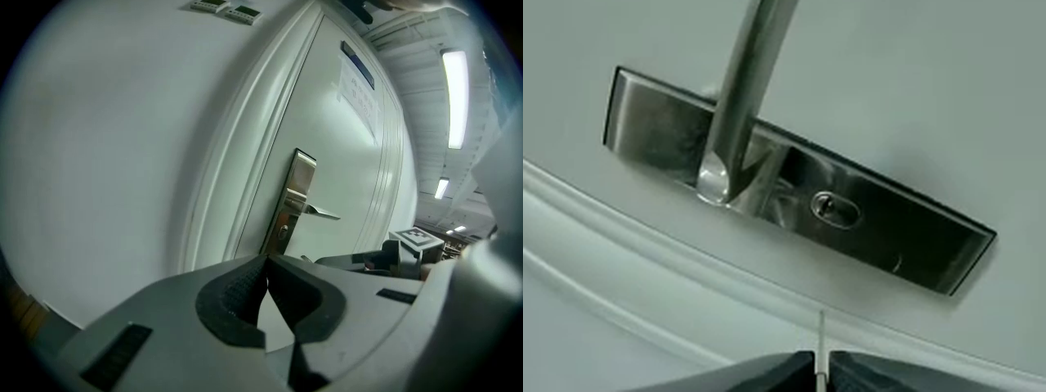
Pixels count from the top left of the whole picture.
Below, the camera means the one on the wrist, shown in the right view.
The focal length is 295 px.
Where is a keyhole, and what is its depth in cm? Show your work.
Pixel: (837, 206)
Endpoints: (811, 198), (857, 221)
Span in the image = √((857 − 811)² + (221 − 198)²) = 51 px
True span ≈ 3.8 cm
Depth = focal length × true span ÷ span in the image = 295 × 3.8 ÷ 51 = 22.0 cm
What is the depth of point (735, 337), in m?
0.268
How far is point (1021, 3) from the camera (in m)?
0.161
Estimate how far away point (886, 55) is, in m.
0.185
